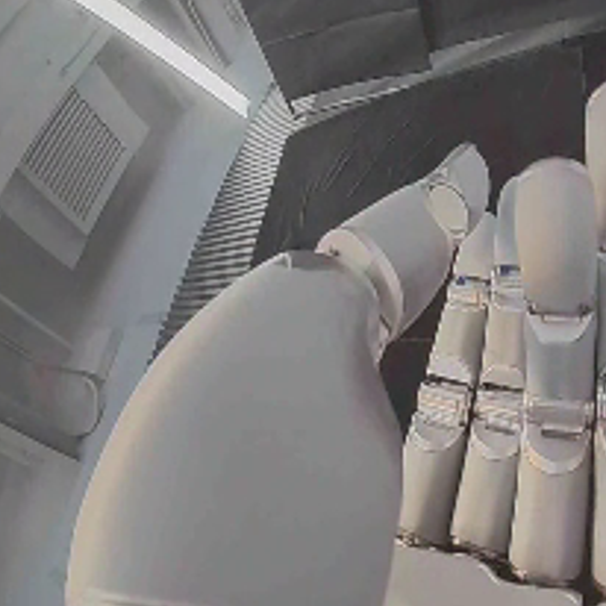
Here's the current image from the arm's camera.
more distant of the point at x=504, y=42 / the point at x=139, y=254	the point at x=139, y=254
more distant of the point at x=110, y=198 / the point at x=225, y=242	the point at x=110, y=198
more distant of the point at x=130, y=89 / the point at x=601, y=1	the point at x=130, y=89
